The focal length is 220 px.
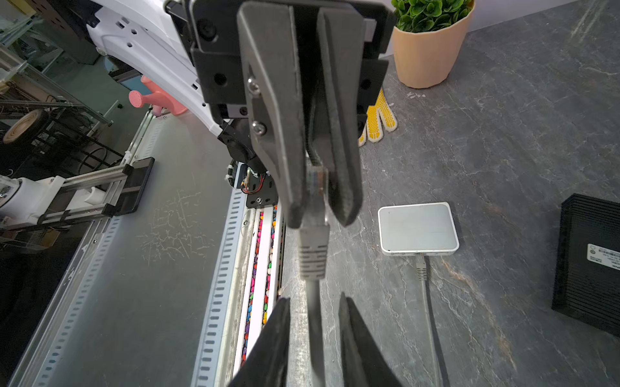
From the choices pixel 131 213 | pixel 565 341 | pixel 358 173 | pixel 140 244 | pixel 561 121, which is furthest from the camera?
pixel 131 213

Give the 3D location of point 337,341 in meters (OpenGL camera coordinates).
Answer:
(0.035, -0.207, -0.309)

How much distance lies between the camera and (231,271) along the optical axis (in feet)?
1.35

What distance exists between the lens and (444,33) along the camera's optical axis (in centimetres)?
36.7

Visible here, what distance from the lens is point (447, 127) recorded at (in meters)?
0.41

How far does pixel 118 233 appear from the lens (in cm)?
55.4

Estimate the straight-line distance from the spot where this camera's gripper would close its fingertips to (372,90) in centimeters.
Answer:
12.1

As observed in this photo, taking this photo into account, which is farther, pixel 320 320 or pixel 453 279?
pixel 453 279

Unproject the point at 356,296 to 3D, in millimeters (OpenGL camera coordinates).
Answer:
(65, -157, -328)

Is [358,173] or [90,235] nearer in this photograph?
[358,173]

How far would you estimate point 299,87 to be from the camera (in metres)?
0.08

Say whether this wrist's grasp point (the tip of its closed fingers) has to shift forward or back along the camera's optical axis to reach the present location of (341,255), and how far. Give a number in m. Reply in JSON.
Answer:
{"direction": "forward", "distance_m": 0.269}

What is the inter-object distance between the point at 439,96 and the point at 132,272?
75.0 cm

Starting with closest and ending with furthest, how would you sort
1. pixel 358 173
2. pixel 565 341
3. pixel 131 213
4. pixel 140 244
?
pixel 358 173, pixel 565 341, pixel 140 244, pixel 131 213

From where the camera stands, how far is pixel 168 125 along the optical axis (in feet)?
2.38

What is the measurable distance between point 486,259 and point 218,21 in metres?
0.38

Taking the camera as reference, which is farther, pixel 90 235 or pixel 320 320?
pixel 90 235

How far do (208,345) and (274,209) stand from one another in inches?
9.45

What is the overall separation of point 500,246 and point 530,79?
321mm

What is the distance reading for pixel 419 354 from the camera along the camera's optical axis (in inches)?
10.88

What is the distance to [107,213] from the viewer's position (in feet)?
1.90

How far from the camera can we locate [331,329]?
0.32 meters

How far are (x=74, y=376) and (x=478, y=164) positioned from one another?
813 millimetres

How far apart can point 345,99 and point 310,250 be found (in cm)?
5.5

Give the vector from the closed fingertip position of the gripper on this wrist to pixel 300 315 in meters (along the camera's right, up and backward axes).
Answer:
(-0.019, -0.139, -0.245)

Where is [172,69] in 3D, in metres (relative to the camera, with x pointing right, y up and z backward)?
(-0.204, 0.159, -0.316)

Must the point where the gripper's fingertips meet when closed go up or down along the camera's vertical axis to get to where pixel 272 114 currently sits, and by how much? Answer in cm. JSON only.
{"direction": "up", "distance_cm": 7.4}
